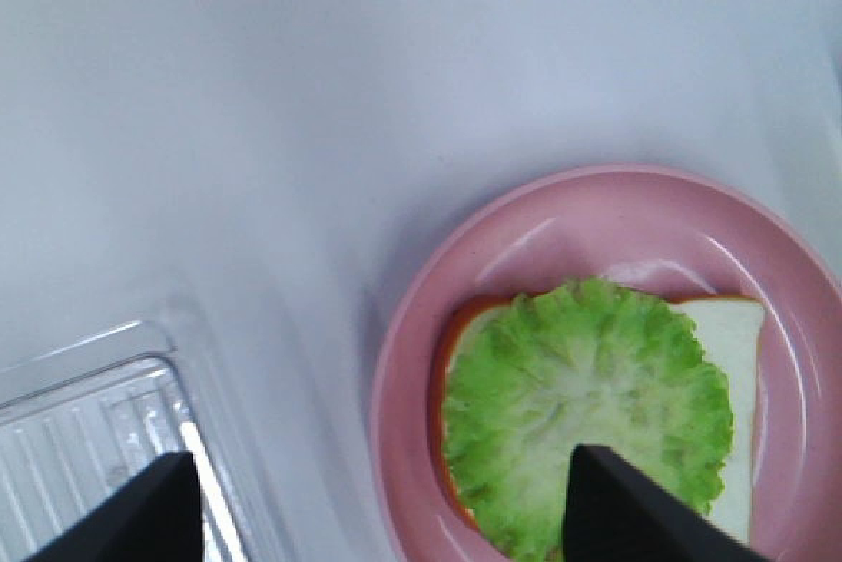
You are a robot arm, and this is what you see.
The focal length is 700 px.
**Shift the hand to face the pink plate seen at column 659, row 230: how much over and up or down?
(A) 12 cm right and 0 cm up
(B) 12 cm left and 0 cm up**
A

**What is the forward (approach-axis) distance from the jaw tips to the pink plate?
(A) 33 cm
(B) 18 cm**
B

